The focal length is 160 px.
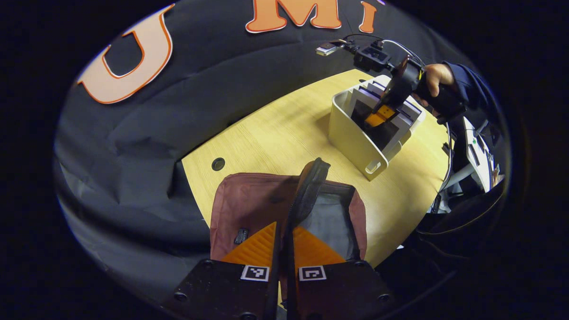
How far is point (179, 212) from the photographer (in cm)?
48.0

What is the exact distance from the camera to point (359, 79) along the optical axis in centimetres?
70.2

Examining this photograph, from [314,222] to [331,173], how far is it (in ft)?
0.61

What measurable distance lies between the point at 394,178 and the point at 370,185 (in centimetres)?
11.0

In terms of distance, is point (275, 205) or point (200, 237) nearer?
point (275, 205)

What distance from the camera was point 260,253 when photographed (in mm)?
84

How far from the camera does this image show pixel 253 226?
34.3cm

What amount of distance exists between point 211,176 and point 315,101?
1.856ft

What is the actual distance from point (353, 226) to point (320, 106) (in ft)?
1.77

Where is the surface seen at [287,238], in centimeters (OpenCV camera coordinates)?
(0.3, 7.0, 10.5)

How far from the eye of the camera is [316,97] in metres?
0.65

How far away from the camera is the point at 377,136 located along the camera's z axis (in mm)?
346

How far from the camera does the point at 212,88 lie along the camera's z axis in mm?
370

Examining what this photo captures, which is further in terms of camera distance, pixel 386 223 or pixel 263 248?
pixel 386 223

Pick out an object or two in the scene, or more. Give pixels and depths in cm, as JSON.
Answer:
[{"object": "schoolbag", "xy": [252, 209], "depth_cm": 36.3}, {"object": "wooden table", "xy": [280, 128], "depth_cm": 58.1}]

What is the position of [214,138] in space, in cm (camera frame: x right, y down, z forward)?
(-30.5, -11.0, 60.7)

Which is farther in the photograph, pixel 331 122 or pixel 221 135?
pixel 221 135

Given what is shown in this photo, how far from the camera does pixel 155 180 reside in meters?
0.44
